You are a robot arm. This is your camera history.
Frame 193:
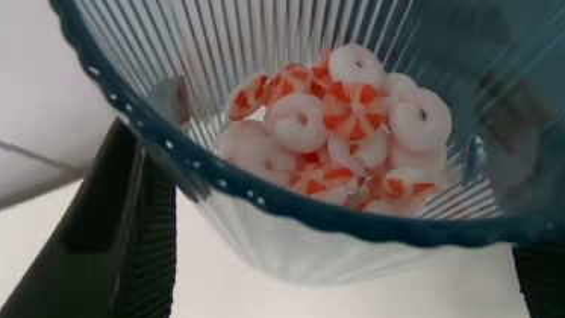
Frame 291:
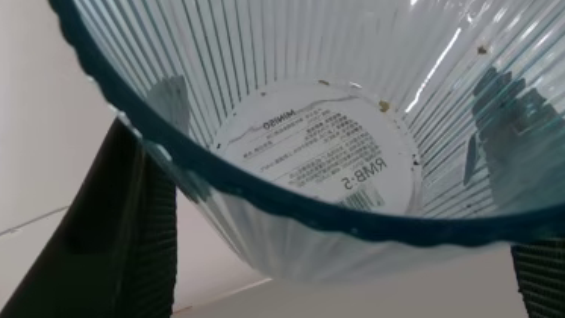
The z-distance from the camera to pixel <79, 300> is 7.1cm.
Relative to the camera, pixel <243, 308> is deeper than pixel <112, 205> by 70.4cm.
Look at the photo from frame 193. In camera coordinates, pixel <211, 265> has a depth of 33.2cm.
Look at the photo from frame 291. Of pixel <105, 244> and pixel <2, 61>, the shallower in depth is pixel <105, 244>.
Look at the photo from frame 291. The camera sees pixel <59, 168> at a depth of 43.1cm.
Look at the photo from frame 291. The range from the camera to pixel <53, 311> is 7.0cm.
